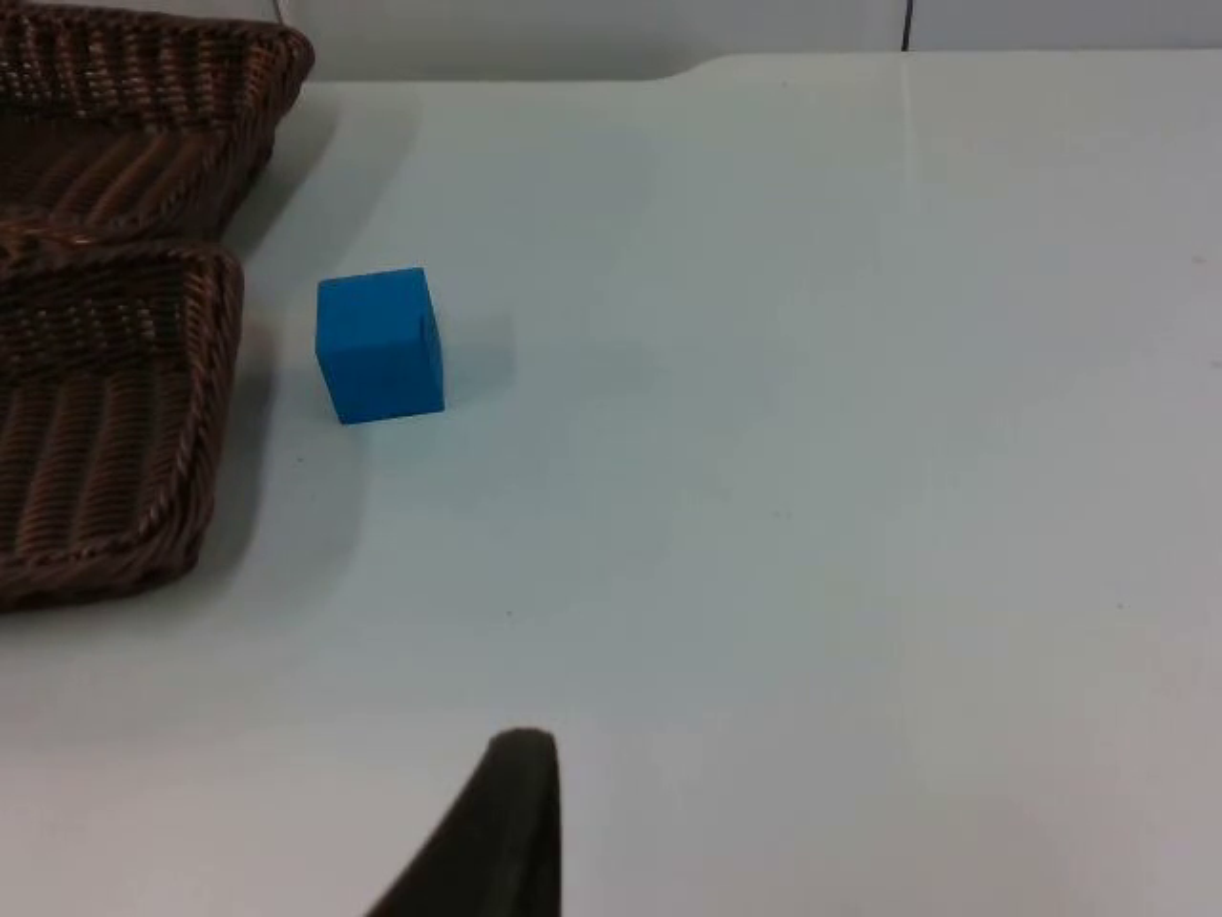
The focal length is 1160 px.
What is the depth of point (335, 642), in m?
0.477
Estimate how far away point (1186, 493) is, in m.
0.495
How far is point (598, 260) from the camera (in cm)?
62.5
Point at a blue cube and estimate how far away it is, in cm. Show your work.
Pixel: (375, 342)
Endpoints: (368, 276), (387, 416)
Size in pixels = √((387 - 368)² + (416 - 276)²) = 141 px
Physical size ≈ 6.6 cm
Distance = focal length × physical size / size in pixels = 1160 × 6.6 / 141 = 54.3 cm
